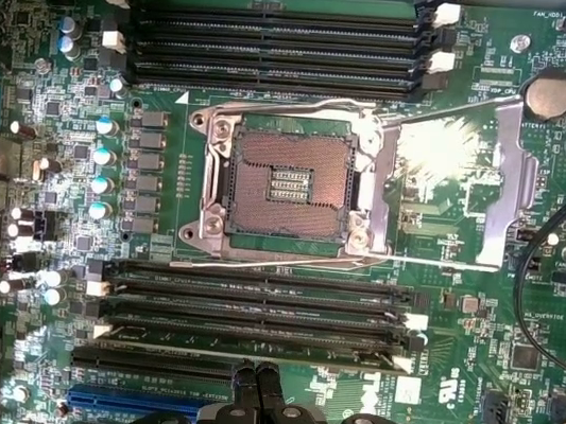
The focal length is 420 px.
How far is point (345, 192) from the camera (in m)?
0.199
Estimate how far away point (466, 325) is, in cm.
20.1
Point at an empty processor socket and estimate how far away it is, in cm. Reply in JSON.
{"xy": [295, 183], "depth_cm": 20.2}
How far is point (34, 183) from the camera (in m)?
0.215
